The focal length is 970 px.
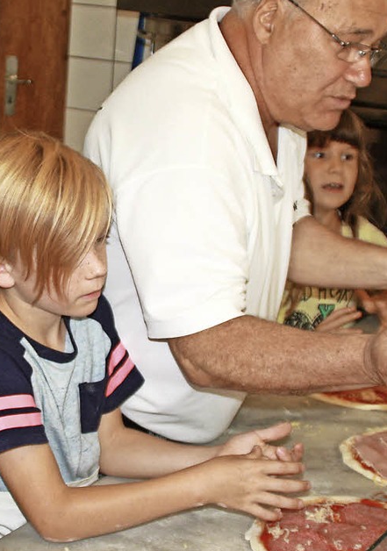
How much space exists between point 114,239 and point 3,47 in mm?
2658

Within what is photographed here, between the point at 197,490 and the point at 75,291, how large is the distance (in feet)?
1.02

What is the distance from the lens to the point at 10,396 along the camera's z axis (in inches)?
49.8

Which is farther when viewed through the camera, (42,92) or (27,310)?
(42,92)

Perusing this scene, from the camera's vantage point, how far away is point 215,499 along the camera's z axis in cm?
127

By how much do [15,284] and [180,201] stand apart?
10.2 inches

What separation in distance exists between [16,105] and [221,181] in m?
2.78

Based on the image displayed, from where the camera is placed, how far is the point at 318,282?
6.32 feet

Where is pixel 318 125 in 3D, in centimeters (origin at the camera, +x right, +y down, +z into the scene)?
(21, -25, 163)

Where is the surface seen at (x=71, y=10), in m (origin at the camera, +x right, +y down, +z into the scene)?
(-0.50, -1.08, 3.93)

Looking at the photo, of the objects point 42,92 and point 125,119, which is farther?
point 42,92

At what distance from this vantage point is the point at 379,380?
1.30m

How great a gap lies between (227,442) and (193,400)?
0.14 metres

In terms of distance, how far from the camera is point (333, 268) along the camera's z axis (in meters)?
1.91

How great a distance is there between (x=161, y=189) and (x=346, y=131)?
4.14ft

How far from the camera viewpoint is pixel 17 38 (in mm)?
3962

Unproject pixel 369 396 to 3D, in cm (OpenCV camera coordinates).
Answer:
(34, 23, 186)

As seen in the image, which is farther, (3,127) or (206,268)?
(3,127)

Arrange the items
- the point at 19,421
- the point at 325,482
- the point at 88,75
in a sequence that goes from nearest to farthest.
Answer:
the point at 19,421 < the point at 325,482 < the point at 88,75

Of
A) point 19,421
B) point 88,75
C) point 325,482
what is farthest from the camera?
point 88,75

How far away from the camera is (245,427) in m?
1.67

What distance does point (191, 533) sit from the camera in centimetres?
130

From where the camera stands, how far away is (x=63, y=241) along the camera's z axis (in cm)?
129
